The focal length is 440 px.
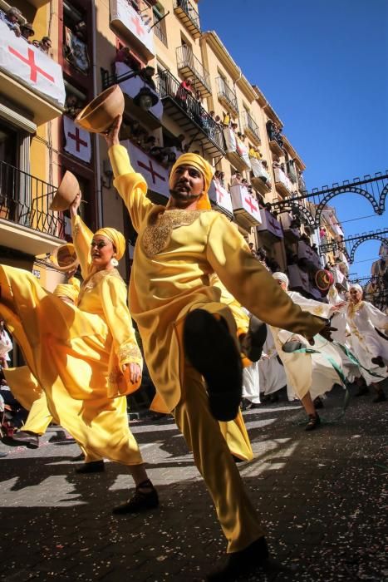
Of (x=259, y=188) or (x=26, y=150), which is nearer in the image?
(x=26, y=150)

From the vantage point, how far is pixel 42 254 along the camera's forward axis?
10727 mm

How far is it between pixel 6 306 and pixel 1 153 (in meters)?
9.08

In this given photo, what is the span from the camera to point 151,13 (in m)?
18.2

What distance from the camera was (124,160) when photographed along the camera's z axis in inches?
117

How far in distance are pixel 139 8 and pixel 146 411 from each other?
15.9 meters

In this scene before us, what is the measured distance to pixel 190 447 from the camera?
1870 millimetres

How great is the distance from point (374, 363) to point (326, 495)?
614cm

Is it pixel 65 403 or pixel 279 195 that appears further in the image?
pixel 279 195

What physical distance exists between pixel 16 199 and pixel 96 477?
818cm

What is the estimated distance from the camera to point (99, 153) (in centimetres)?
1330

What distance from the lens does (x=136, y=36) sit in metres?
15.9

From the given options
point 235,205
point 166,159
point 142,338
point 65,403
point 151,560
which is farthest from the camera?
point 235,205

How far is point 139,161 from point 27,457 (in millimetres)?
10414

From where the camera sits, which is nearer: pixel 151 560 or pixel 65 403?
pixel 151 560

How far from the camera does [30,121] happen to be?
35.7 ft

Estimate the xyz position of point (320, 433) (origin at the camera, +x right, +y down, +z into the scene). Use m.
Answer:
(1.34, 1.51, 4.62)

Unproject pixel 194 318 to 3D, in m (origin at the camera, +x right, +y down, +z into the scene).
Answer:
(0.00, 0.10, 1.63)

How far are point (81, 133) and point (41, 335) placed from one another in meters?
11.1

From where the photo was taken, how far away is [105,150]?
1370 cm

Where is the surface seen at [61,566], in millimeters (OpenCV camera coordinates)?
(-564, 1168, 1851)

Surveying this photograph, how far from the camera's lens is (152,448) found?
489cm

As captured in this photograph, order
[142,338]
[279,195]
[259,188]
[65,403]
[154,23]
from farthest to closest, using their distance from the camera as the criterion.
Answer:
[279,195], [259,188], [154,23], [65,403], [142,338]
